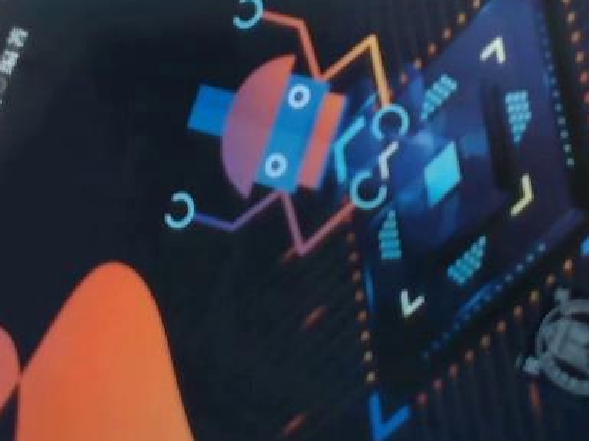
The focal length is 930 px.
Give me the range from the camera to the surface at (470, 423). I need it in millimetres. 149 mm
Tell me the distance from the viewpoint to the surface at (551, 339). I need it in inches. 5.7 in
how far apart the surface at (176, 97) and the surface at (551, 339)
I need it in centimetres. 9.0 cm
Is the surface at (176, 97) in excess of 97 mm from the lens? yes
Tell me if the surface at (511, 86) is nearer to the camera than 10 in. yes
